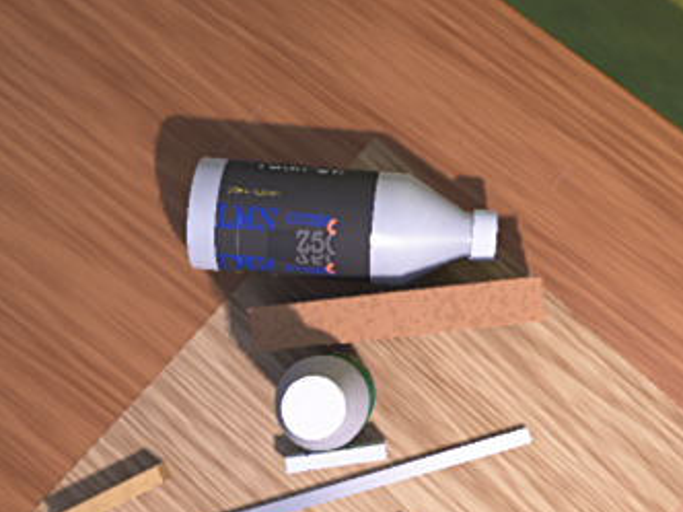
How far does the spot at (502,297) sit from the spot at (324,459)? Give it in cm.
Approximately 14.0 cm
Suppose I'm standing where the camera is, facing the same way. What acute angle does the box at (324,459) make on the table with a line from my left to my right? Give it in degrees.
Approximately 8 deg
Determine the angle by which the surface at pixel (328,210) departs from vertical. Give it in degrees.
Approximately 82 deg
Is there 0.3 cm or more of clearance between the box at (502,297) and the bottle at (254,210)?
Yep
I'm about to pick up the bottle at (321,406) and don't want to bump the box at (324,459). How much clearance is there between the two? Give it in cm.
Approximately 0.6 cm
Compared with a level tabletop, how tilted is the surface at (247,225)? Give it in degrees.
Approximately 13 deg
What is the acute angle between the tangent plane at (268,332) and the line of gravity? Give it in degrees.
Approximately 90 deg
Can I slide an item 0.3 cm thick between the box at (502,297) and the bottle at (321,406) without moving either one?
Yep
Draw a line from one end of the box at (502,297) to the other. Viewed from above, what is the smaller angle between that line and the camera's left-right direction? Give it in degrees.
Approximately 6 deg
